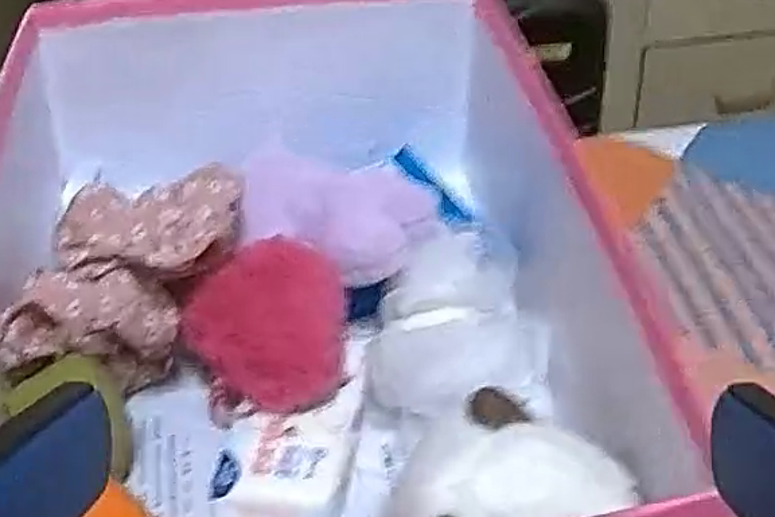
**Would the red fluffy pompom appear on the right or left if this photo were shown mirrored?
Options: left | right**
right

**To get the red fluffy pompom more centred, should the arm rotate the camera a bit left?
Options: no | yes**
yes

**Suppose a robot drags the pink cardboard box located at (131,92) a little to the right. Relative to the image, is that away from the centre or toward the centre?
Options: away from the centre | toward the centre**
toward the centre

